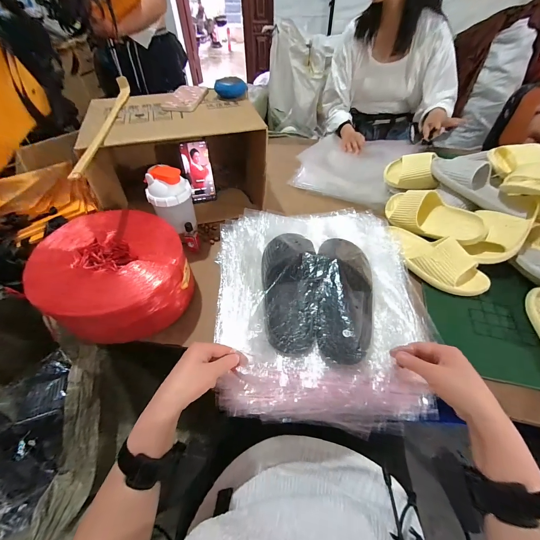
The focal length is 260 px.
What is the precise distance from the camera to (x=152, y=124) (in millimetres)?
611

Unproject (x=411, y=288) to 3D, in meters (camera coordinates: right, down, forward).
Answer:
(0.306, 0.039, 0.565)

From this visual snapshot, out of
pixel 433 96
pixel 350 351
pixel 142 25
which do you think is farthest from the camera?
pixel 142 25

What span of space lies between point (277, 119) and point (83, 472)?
1.548 meters

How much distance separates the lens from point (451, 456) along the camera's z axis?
340 mm

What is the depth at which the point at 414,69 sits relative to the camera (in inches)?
39.79

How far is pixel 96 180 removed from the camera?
0.595 m

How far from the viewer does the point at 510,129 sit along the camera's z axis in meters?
1.409

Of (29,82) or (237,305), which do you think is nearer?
(237,305)

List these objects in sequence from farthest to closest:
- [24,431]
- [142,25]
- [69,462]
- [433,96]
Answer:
1. [142,25]
2. [433,96]
3. [24,431]
4. [69,462]

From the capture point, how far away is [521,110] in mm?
1363

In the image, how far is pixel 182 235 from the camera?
0.629 m

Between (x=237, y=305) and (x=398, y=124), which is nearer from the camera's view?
(x=237, y=305)

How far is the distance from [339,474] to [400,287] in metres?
0.369

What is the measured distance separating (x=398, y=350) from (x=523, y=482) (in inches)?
7.08

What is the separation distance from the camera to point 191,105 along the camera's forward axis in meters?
0.655

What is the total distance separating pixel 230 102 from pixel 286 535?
2.807 ft

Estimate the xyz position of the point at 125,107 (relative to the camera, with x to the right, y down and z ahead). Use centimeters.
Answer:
(-36.3, -40.7, 65.7)

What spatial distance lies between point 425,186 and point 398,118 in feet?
2.310

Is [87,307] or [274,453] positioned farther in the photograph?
[274,453]

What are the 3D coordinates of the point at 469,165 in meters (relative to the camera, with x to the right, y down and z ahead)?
(0.517, -0.272, 0.677)

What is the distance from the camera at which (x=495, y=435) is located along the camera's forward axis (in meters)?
0.305

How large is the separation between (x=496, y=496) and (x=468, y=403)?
9.5 cm
